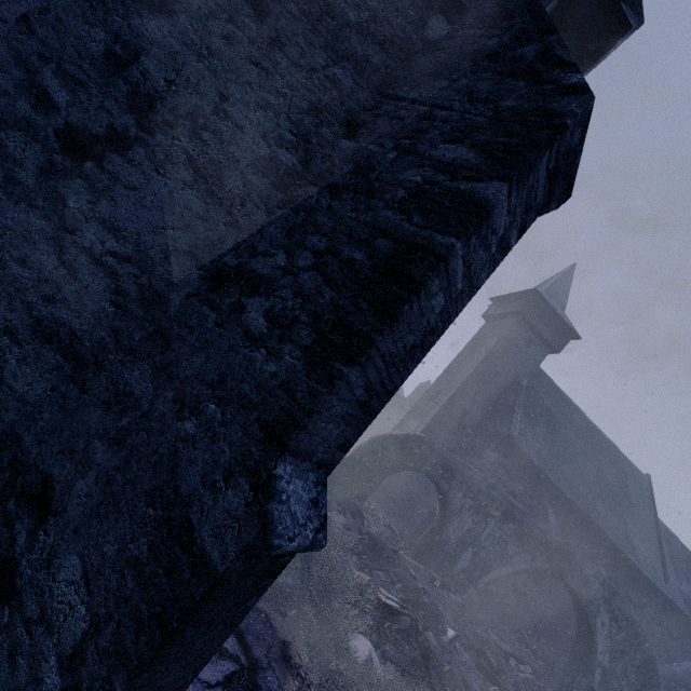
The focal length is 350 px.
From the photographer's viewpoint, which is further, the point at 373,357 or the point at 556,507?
the point at 556,507

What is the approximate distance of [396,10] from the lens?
2740 mm

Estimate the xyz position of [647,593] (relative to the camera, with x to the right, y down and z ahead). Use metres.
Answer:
(16.58, 13.62, 18.98)

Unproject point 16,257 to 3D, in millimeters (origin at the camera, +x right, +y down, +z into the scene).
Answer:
(-2167, -580, 2277)

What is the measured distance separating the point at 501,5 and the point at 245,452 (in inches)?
146

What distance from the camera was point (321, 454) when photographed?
1.92 metres

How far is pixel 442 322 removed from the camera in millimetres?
2189

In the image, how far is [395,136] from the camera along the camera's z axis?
241 centimetres

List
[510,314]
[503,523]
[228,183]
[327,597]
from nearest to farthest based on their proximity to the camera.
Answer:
1. [228,183]
2. [327,597]
3. [503,523]
4. [510,314]

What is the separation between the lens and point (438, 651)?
6258mm

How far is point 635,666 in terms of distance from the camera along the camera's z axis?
13367 millimetres

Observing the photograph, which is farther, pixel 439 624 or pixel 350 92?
pixel 439 624

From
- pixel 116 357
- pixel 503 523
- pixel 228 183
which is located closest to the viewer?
pixel 116 357

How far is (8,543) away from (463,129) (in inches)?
141

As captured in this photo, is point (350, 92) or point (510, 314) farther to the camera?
point (510, 314)

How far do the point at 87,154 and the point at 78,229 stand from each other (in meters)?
0.52

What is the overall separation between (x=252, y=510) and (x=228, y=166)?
2291 millimetres

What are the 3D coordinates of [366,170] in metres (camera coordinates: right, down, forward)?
(0.14, -1.20, 2.36)

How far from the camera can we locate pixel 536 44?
2.30 m

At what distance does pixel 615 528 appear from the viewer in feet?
62.7

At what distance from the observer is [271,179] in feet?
8.39

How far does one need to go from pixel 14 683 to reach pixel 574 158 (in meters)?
4.01

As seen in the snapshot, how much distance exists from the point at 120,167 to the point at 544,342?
23.1 m
